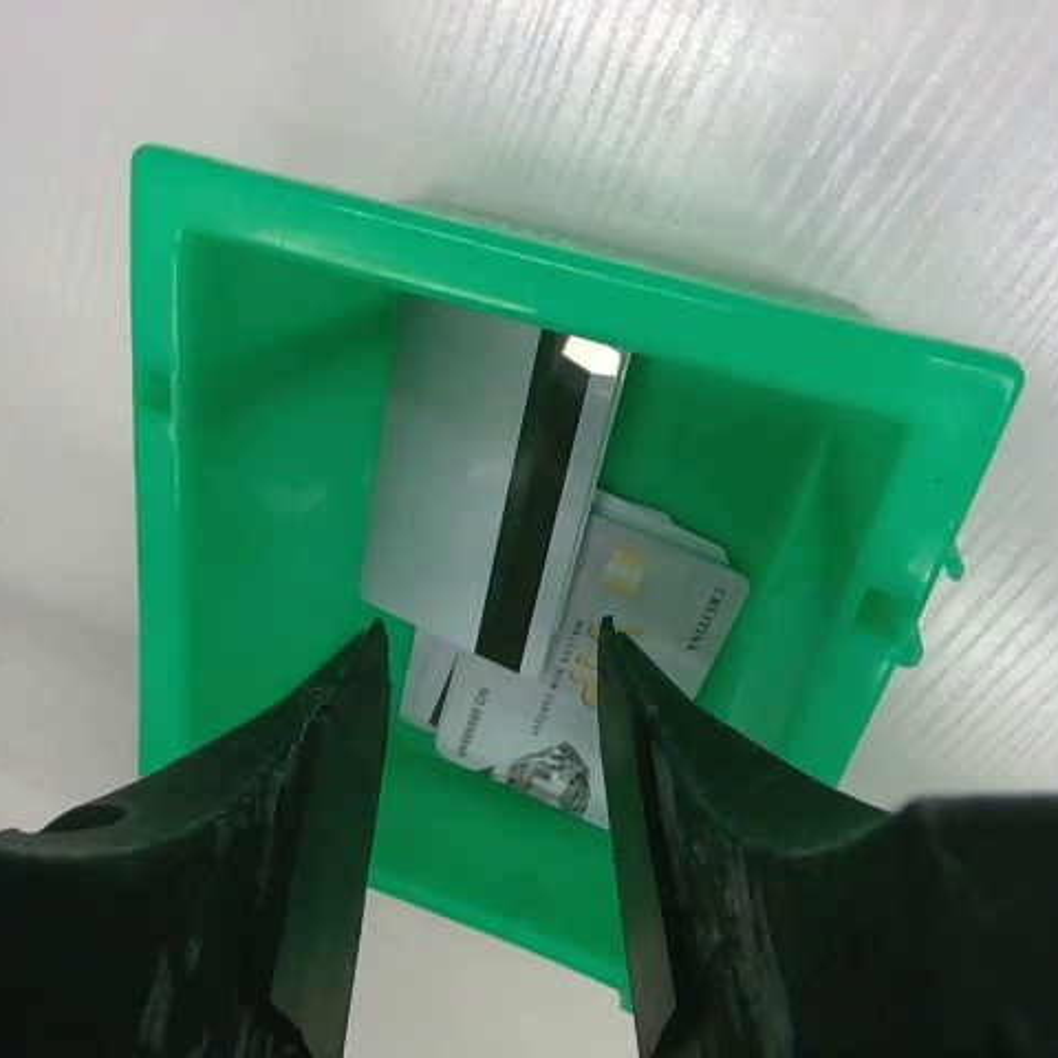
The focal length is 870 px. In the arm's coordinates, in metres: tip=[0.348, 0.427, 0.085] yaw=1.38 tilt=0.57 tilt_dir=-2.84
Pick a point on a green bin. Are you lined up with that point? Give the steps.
Green bin: at (816, 439)
Going straight down, the gripper lands at: (565, 540)
Offset right in the image ≈ 0.051 m
Offset up in the image ≈ 0.025 m
Image right, in the arm's axes = (cos(yaw), sin(yaw)) = (cos(1.38), sin(1.38)) = (0.190, 0.982)
Image up, in the arm's axes = (-sin(yaw), cos(yaw)) = (-0.982, 0.190)
Move = offset right × image right + offset up × image up = 0.051 × (0.190, 0.982) + 0.025 × (-0.982, 0.190) = (-0.015, 0.055) m
Goal = tip + move = (0.348, 0.427) + (-0.015, 0.055) = (0.333, 0.482) m
Length of the move = √((-0.015)² + 0.055²) = 0.057 m
Lined up (within 0.02 m)? 0.057 ≥ 0.02, so no
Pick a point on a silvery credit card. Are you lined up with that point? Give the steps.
Silvery credit card: at (527, 732)
Going straight down, the gripper lands at: (565, 540)
Offset right in the image ≈ -0.012 m
Offset up in the image ≈ -0.058 m
Image right, in the arm's axes = (cos(yaw), sin(yaw)) = (cos(1.38), sin(1.38)) = (0.190, 0.982)
Image up, in the arm's axes = (-sin(yaw), cos(yaw)) = (-0.982, 0.190)
Move = offset right × image right + offset up × image up = -0.012 × (0.190, 0.982) + (-0.058) × (-0.982, 0.190) = (0.055, -0.023) m
Goal = tip + move = (0.348, 0.427) + (0.055, -0.023) = (0.403, 0.404) m
Length of the move = √(0.055² + (-0.023)²) = 0.060 m
Lined up (within 0.02 m)? 0.060 ≥ 0.02, so no
